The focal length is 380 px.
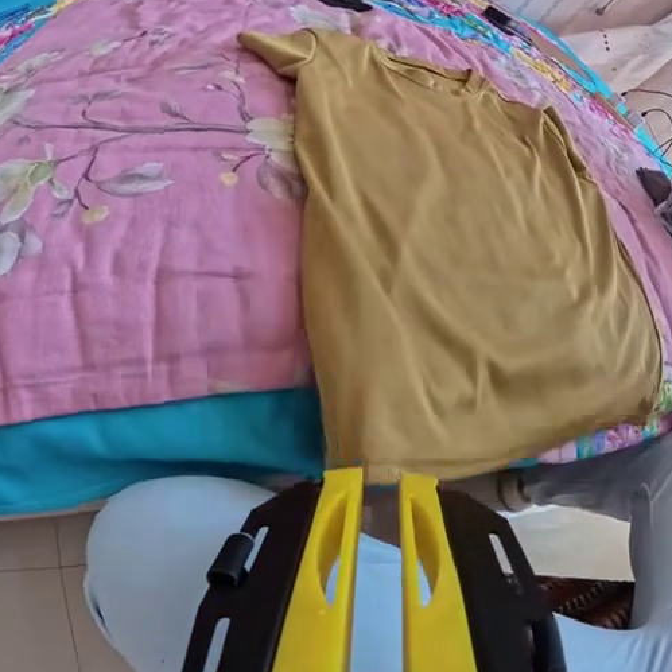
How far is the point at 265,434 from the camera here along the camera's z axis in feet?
0.804

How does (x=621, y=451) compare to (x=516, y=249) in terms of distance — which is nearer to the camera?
(x=516, y=249)

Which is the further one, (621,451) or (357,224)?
(621,451)

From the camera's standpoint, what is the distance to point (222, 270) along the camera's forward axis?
25.8cm

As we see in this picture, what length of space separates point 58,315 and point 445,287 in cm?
27.6

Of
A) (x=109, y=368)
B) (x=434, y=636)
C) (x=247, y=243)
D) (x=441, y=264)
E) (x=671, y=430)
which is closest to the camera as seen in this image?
(x=434, y=636)

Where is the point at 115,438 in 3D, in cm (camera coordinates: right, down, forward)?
(-14.4, 5.5, 21.9)

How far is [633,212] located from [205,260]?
0.736 m

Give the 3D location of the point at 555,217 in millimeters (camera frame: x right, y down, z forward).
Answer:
(260, -166, 429)

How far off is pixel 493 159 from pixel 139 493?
0.510 m

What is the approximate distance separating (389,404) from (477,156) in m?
0.354

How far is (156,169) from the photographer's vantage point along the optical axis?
0.283m

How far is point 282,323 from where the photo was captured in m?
0.257

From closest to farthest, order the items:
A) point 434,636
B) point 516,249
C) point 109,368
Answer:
point 434,636, point 109,368, point 516,249

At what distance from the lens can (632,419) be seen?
397mm

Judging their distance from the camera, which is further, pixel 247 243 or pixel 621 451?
pixel 621 451

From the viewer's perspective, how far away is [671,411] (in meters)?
0.419

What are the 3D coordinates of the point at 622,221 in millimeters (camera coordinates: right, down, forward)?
(454, -231, 527)

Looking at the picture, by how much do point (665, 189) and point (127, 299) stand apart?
3.546 ft

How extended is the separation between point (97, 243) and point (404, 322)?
0.223m

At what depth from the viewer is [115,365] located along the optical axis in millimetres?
220

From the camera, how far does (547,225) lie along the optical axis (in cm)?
41.2

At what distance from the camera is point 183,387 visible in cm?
23.1
